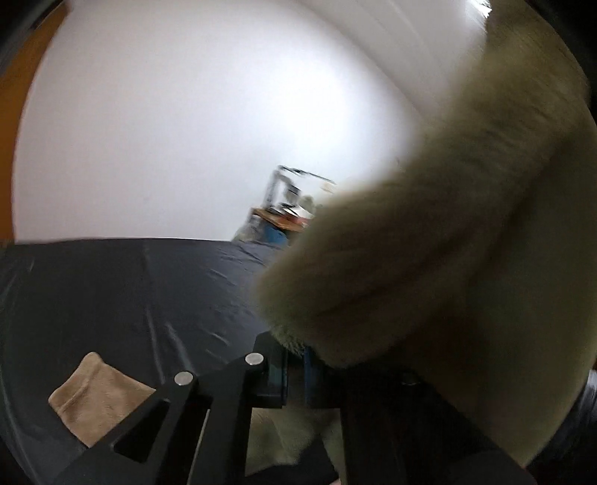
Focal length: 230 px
> Please determine how far apart the cluttered stand at pixel (287, 213) and the dark sheet at pixel (131, 291) are. Roughly is fine.
The distance is about 1.7 meters.
> How far into the scene is the dark sheet at pixel (131, 291), counting from the camera? Roughly is fine.
It's 0.4 meters away.
> Which of these two is further from the camera: the surface at (146, 207), the surface at (258, 211)?
The surface at (258, 211).
> Give me the range from the camera to the cluttered stand at pixel (287, 213). Roughly is fine.
About 2.0 meters from the camera.
> what's the real distance the surface at (290, 117) to the surface at (166, 133)
Roughly is fine.
Approximately 1.0 meters.
> Give the depth of the surface at (166, 133) relative to the camera. Roughly is fine.
Its depth is about 1.2 meters.
